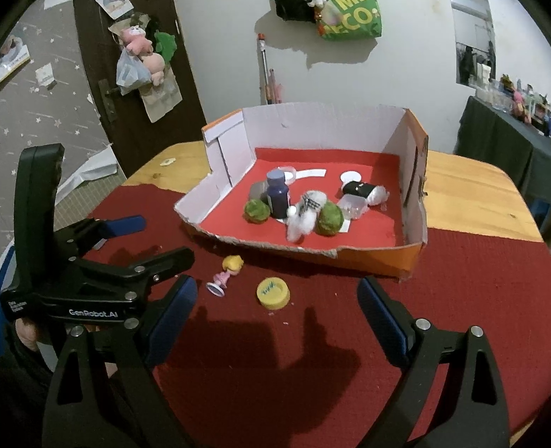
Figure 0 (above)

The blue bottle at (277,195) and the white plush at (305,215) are 5.3 cm apart.
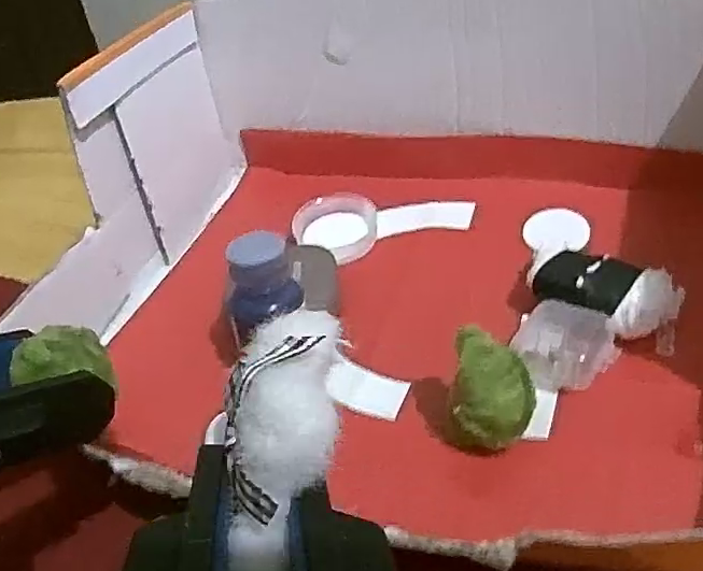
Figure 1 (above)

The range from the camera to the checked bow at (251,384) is 11.3 cm.
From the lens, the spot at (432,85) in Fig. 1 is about 32.0 cm away.
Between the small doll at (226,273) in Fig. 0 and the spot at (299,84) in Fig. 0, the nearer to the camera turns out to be the small doll at (226,273) in Fig. 0.
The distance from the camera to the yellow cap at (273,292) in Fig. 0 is 19.2 cm.
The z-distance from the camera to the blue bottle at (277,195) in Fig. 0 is 25.2 cm.
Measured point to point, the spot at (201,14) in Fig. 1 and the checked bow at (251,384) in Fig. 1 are 27.5 cm apart.
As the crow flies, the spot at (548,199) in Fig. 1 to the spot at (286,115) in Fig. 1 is 14.7 cm.
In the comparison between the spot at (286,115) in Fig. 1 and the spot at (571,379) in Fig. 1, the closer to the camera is the spot at (571,379) in Fig. 1.
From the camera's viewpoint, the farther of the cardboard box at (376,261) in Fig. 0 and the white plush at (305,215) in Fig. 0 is the white plush.
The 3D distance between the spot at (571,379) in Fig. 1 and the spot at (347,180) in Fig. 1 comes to 18.0 cm.
